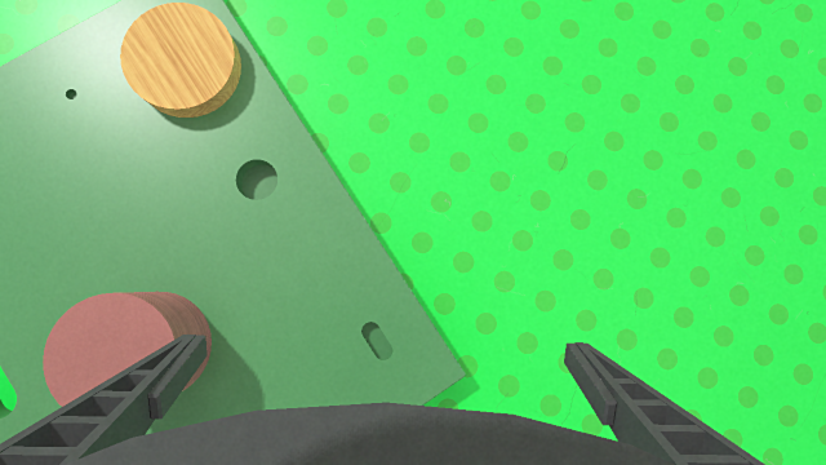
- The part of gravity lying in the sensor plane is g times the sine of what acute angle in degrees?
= 7
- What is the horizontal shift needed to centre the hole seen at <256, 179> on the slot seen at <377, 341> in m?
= 0.082
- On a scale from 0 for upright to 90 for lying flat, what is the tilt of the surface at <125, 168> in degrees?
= 90
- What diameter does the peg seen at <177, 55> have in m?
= 0.044
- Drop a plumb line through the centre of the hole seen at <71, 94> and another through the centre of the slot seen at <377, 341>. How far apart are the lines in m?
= 0.159
